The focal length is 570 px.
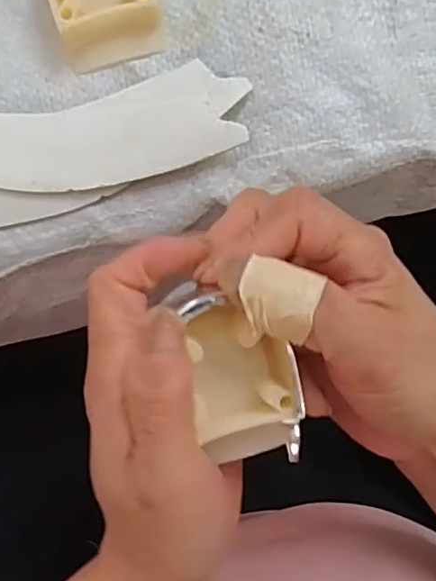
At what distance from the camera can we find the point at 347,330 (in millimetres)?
173

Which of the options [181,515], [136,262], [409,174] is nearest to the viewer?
[181,515]

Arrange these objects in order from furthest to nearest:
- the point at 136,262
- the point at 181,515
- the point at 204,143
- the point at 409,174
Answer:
1. the point at 409,174
2. the point at 204,143
3. the point at 136,262
4. the point at 181,515

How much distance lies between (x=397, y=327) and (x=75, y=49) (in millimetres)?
186

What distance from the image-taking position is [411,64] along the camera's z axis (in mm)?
267

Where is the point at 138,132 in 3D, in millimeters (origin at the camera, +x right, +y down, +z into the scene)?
(-36, -70, 259)

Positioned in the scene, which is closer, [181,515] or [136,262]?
[181,515]

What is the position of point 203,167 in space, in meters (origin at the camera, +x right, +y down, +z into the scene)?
(-0.007, -0.056, 0.264)

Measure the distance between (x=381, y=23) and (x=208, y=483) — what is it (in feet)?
0.712

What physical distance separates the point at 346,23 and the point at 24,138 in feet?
0.502

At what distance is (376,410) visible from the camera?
7.29 inches

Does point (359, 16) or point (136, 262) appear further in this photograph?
point (359, 16)

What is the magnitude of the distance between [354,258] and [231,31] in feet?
0.443

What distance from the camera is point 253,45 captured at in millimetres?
264

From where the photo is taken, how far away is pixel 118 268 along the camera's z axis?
19.4cm

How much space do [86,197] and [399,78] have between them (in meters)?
0.151

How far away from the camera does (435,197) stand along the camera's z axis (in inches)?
12.51

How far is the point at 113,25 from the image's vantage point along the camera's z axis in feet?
0.845

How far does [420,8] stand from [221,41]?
0.092 metres

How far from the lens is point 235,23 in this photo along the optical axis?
26.5 centimetres

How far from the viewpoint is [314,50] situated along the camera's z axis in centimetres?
26.4

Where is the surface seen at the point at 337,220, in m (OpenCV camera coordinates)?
(0.039, -0.023, 0.190)
